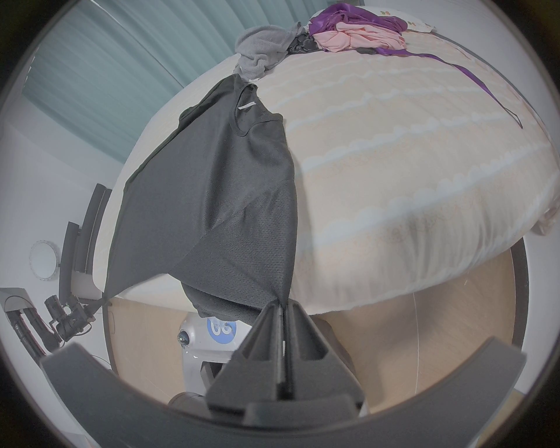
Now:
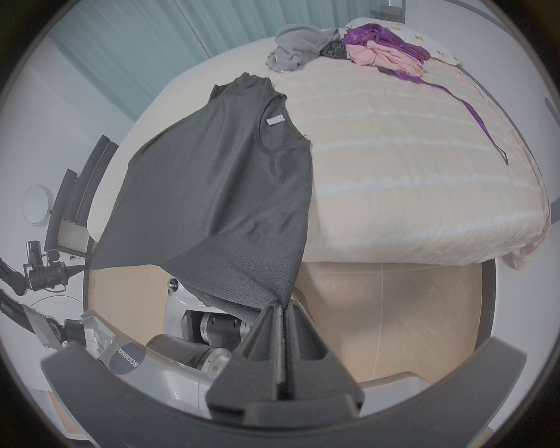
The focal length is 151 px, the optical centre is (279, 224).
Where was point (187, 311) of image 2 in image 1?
[204, 363]
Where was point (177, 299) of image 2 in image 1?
[191, 354]
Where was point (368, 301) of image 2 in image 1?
[401, 313]
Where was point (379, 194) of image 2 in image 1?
[417, 218]
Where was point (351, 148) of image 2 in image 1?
[359, 153]
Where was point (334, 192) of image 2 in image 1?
[352, 229]
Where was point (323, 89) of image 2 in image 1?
[301, 85]
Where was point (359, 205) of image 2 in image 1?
[392, 243]
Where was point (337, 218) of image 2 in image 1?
[362, 269]
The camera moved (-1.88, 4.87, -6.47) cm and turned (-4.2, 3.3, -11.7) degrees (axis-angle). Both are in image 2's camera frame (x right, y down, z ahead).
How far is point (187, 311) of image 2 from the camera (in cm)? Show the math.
In image 1: (204, 363)
Lens distortion: too large to triangulate
Depth by eye: about 38.4 cm
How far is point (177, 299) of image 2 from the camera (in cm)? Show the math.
In image 1: (191, 354)
Lens distortion: too large to triangulate
Depth by eye: about 38.1 cm
